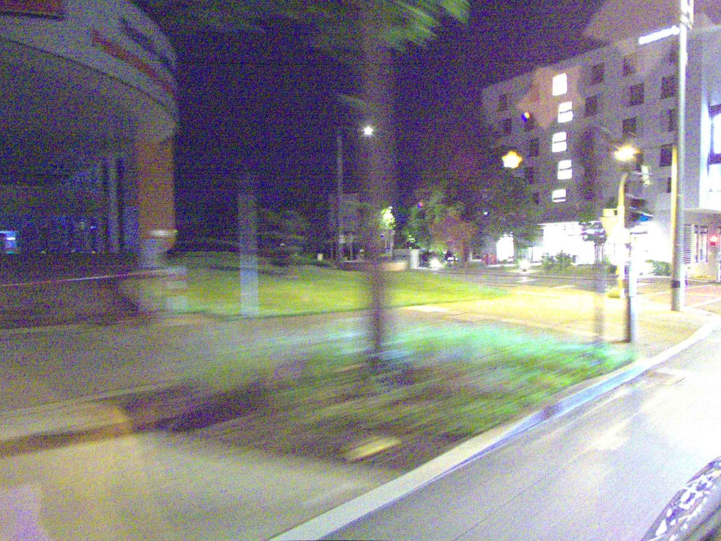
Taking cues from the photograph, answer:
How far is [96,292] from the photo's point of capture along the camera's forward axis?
11.3 m

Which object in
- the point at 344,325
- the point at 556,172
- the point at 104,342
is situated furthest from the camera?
the point at 556,172

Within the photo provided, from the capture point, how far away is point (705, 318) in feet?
39.9

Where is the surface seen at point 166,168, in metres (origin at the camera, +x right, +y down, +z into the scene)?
(-18.00, -9.07, 40.49)

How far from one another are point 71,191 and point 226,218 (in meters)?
31.6

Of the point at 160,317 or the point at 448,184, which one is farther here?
the point at 448,184

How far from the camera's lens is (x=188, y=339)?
269 inches

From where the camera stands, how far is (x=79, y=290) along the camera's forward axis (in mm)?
11569

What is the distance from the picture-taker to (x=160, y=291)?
10.9m

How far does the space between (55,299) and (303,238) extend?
26.9ft

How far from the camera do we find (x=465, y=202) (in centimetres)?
3813

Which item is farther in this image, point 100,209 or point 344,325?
point 100,209

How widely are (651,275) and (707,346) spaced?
26140mm

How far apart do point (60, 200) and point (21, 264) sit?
34049mm

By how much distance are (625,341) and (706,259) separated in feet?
155

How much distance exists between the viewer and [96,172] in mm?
49031

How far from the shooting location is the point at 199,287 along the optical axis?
1208cm

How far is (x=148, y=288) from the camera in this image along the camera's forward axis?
451 inches

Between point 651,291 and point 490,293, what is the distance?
434 inches

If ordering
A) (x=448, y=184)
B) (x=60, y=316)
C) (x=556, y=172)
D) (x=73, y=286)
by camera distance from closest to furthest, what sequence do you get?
(x=60, y=316), (x=73, y=286), (x=448, y=184), (x=556, y=172)

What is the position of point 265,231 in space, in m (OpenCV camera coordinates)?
(-4.48, -1.77, 20.75)

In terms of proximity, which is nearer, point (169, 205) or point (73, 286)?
point (73, 286)

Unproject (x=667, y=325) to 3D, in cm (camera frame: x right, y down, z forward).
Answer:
(719, 123, 1090)
